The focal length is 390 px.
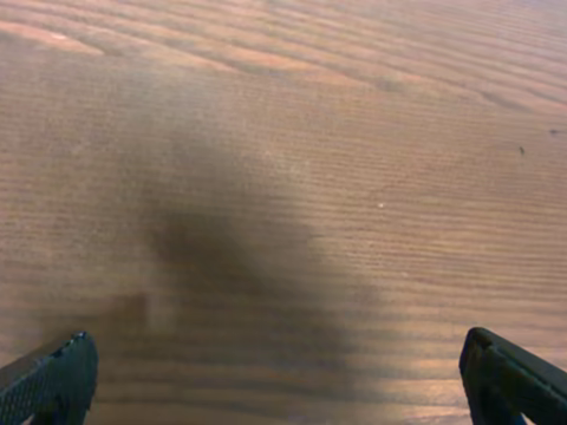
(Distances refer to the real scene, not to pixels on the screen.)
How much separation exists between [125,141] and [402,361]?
16.2 centimetres

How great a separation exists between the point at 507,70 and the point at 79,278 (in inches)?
12.18

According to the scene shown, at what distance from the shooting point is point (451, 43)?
0.931ft

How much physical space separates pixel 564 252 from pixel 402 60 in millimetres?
153

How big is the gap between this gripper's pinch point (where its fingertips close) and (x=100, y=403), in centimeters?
7.9

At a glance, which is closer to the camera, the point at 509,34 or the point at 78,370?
the point at 78,370

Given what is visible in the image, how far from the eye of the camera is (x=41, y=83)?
0.186m

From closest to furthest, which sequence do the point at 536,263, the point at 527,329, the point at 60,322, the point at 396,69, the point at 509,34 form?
the point at 60,322
the point at 527,329
the point at 536,263
the point at 396,69
the point at 509,34

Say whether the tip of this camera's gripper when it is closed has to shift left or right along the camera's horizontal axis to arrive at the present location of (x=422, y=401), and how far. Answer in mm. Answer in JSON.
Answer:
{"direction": "right", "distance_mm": 62}

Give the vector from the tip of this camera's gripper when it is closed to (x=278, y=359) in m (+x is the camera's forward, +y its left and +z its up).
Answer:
(0.059, -0.002, -0.025)

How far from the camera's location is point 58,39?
20.0 cm

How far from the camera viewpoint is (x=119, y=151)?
0.179m

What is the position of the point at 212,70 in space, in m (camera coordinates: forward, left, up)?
(0.216, 0.041, 0.081)

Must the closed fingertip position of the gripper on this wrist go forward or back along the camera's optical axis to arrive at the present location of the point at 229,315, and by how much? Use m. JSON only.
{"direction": "forward", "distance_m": 0.063}

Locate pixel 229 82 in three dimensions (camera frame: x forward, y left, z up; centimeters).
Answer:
(21.6, 3.0, 7.4)

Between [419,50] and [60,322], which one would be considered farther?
[419,50]

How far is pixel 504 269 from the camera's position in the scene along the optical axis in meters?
0.202

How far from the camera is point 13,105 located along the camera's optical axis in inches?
6.95

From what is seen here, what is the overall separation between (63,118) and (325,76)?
148mm

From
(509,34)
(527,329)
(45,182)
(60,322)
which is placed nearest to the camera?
(60,322)

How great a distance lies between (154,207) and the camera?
0.561 ft

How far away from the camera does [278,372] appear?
0.152m

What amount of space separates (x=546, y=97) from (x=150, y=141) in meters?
0.276

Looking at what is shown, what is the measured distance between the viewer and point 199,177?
18.3 centimetres

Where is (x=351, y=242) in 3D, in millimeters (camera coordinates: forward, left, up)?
(187, -33, -15)

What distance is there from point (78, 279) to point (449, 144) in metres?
0.212

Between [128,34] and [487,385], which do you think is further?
[128,34]
